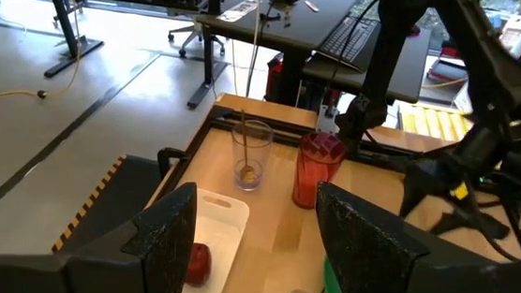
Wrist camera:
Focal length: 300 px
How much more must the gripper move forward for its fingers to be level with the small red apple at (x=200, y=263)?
About 288 millimetres

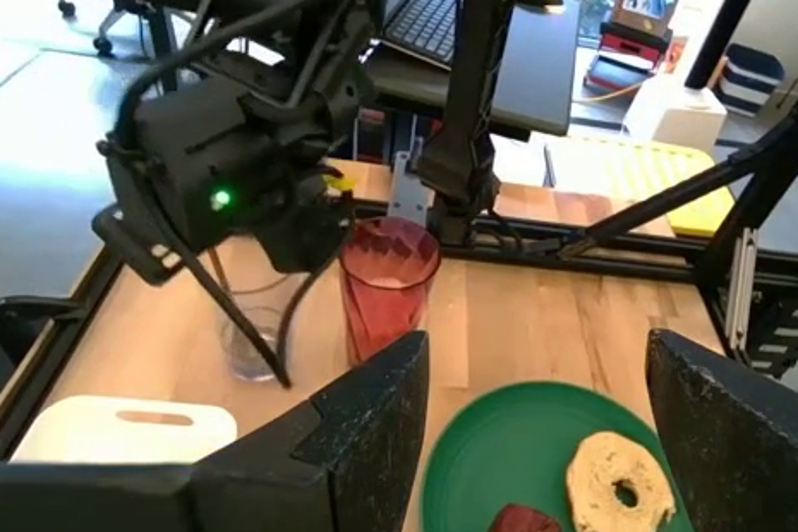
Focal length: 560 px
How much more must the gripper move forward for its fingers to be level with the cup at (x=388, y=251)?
About 376 millimetres

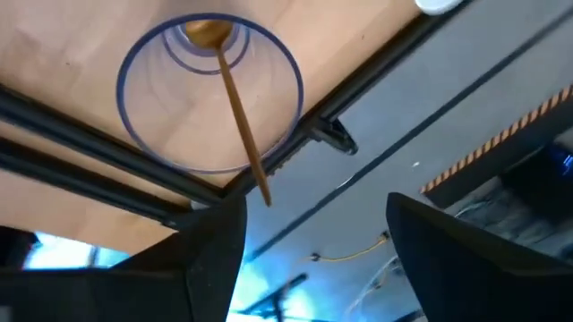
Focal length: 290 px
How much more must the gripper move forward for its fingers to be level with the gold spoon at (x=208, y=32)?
About 146 millimetres

